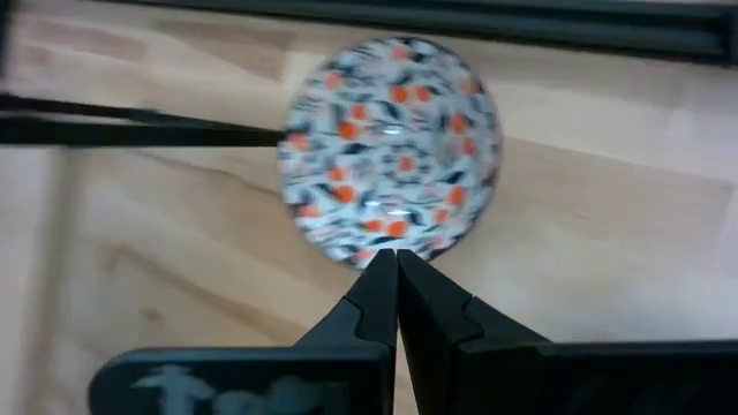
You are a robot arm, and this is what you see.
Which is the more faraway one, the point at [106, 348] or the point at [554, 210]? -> The point at [106, 348]
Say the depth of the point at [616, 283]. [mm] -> 196 mm
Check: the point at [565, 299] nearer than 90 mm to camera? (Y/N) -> N
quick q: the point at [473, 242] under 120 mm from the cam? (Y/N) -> N
